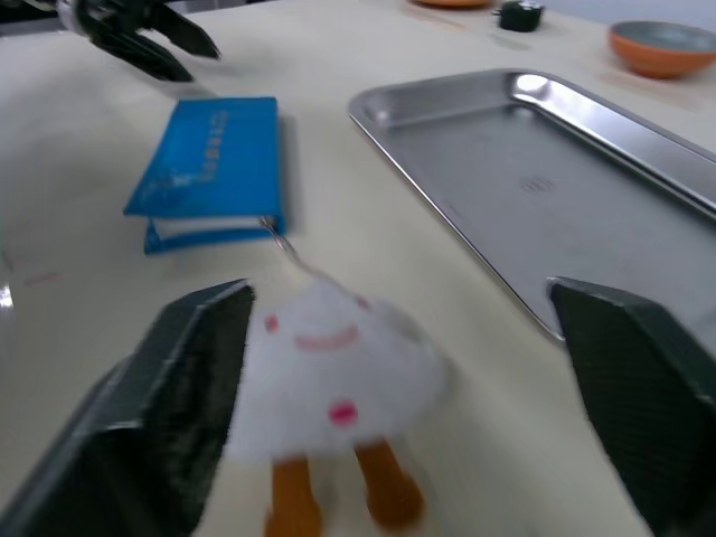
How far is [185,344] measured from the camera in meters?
0.066

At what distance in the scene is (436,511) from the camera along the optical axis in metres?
0.150

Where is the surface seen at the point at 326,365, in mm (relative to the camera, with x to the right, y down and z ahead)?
(-11, 35, 154)

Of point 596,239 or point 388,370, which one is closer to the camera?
point 388,370

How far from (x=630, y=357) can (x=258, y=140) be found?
0.948ft

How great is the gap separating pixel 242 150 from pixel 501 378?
0.731ft

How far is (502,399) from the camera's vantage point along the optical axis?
183 millimetres

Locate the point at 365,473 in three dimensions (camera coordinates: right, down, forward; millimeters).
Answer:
(2, 73, 153)

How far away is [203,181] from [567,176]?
0.848ft

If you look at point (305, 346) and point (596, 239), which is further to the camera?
point (596, 239)

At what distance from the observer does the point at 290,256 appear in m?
0.253

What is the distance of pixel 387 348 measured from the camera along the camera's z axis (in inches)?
6.62

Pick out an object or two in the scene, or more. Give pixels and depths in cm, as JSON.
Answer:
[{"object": "tray", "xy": [538, 168], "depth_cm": 33.4}, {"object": "pack", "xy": [213, 168], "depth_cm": 28.5}, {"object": "toy", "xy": [335, 359], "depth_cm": 15.6}]

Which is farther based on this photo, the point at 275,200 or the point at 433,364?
the point at 275,200

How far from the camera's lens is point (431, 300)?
0.223 m

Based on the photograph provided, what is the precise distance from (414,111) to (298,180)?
13.4cm

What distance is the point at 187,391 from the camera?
2.57 inches

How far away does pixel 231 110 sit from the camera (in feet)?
1.135
